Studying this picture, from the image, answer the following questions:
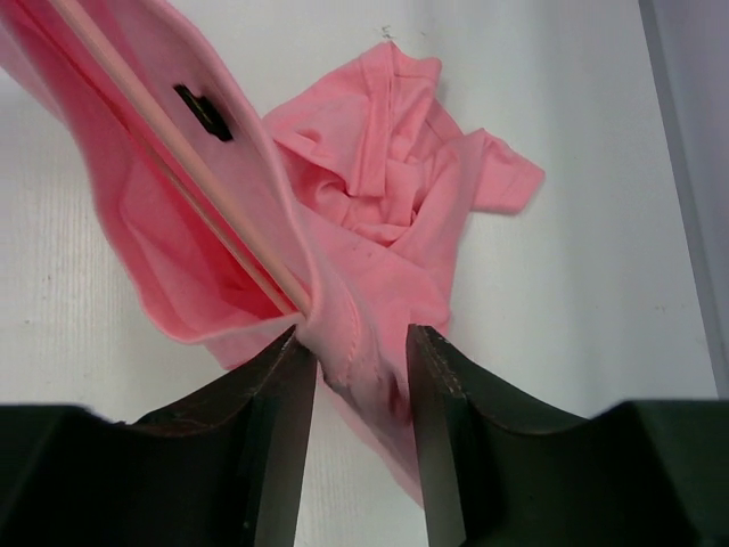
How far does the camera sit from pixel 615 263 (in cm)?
42.6

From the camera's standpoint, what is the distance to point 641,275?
42.9cm

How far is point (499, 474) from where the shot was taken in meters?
0.054

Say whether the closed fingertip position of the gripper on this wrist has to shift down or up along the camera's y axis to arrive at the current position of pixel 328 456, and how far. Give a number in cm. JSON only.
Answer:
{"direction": "down", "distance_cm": 12.6}

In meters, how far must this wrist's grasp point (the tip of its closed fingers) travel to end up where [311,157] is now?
0.239

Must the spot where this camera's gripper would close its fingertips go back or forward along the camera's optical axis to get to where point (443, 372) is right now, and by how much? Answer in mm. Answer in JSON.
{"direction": "back", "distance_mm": 52}

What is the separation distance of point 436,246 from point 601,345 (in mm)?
182

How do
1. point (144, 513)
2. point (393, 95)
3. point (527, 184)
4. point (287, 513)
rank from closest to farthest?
point (144, 513) < point (287, 513) < point (393, 95) < point (527, 184)

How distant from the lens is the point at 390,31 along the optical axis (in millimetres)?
425

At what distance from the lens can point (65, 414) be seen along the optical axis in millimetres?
33

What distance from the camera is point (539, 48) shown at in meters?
0.450

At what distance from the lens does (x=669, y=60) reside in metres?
0.489

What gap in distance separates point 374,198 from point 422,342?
10.80 inches

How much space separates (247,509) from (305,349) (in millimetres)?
61

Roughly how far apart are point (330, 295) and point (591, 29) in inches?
19.61

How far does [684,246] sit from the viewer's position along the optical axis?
443 millimetres

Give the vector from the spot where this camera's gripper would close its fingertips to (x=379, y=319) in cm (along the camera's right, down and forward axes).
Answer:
(1.5, 1.6, 20.2)

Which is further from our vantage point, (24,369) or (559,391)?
(559,391)

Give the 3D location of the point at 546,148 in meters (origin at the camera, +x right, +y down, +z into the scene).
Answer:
(0.180, -0.119, 0.433)

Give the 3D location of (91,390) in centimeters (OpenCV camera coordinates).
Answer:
(-20.3, 9.0, 33.6)

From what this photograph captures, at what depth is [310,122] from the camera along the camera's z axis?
1.185 feet

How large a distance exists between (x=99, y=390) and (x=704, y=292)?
1.833 feet

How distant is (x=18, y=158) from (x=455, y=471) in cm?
41.8

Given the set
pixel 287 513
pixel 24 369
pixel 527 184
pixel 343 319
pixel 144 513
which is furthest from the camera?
pixel 527 184

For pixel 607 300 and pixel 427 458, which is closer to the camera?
pixel 427 458

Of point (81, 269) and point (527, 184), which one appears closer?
point (81, 269)

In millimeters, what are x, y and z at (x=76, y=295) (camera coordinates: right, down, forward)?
(-220, 19, 344)
